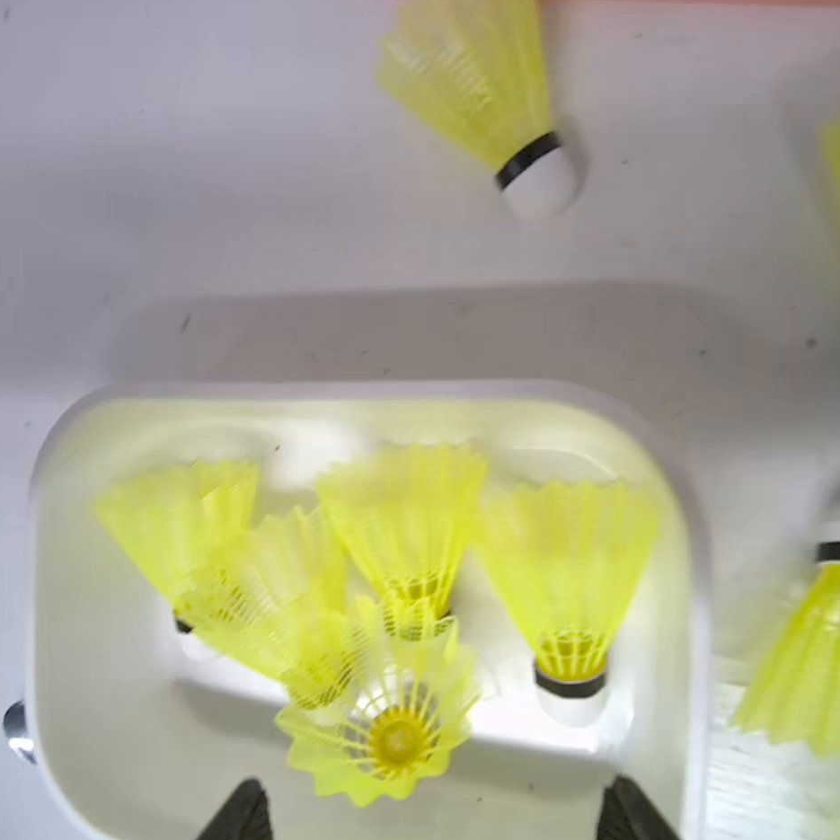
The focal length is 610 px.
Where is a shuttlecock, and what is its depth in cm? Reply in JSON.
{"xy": [459, 57], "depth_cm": 20.7}
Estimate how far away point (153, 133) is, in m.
0.291
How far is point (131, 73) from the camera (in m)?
0.295
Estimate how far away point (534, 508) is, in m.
0.205
